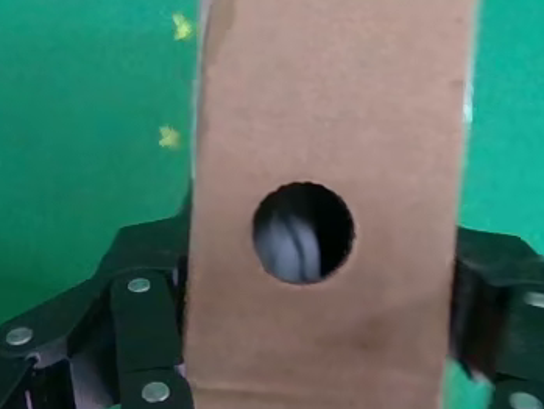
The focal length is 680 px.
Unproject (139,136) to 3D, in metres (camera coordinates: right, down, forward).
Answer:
(-0.075, -0.038, 0.383)

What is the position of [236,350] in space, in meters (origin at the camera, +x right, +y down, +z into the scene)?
(-0.007, 0.027, 0.125)

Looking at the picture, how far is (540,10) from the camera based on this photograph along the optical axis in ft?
1.369

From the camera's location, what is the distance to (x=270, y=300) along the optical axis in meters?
0.124

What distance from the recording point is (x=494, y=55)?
1.361 feet

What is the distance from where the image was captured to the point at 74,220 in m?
0.380

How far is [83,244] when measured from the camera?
381 millimetres

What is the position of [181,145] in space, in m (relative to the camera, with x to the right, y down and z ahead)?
(-0.051, -0.033, 0.385)

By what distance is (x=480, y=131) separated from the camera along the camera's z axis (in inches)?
16.27

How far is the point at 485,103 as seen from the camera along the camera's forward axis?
16.28 inches

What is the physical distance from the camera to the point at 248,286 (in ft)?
0.408

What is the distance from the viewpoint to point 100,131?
0.381 metres
